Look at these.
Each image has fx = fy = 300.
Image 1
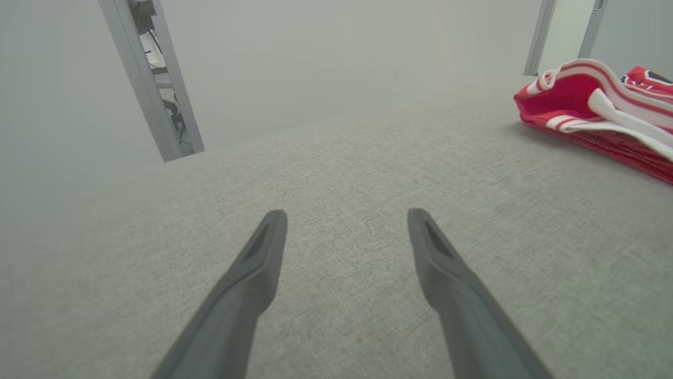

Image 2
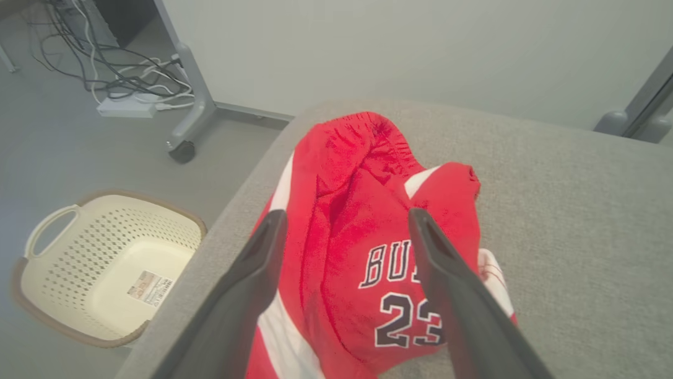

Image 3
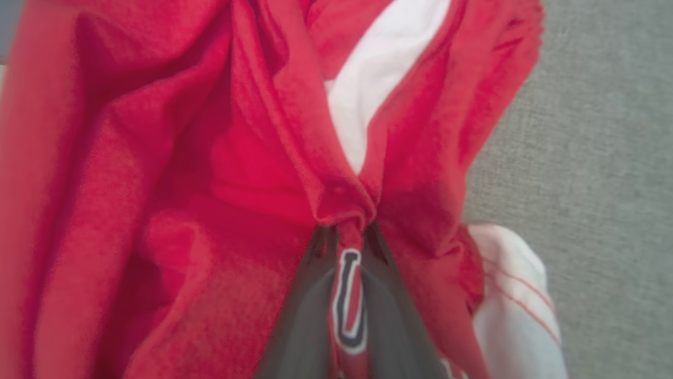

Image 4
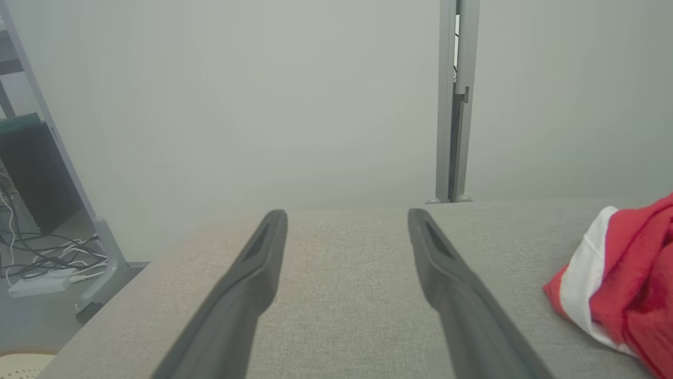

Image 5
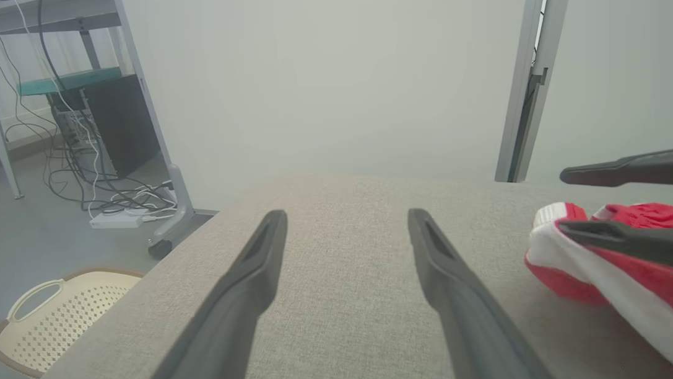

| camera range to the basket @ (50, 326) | 26.4 in. |
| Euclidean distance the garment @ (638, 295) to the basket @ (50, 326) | 37.9 in. |
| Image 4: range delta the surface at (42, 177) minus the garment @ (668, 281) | 46.6 in. |
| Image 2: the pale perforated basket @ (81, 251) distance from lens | 24.5 in. |
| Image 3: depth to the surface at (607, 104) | 4.3 in. |
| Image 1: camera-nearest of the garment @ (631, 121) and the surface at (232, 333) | The surface at (232, 333). |
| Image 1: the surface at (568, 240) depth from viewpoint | 5.9 in. |
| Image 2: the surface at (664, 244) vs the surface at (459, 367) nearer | The surface at (459, 367). |
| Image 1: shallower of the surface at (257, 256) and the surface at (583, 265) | The surface at (257, 256). |
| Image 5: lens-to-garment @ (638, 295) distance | 5.7 in. |
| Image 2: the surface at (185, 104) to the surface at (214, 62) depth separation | 9.3 in. |
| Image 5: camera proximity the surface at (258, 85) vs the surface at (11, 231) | The surface at (258, 85). |
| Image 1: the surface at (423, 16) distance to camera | 26.4 in. |
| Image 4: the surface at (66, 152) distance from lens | 32.1 in. |
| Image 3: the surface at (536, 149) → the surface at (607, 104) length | 1.4 in. |
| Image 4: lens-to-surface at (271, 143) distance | 29.3 in. |
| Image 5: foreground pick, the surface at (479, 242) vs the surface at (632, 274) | The surface at (632, 274). |
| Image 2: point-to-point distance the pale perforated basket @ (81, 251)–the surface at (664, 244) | 34.0 in. |
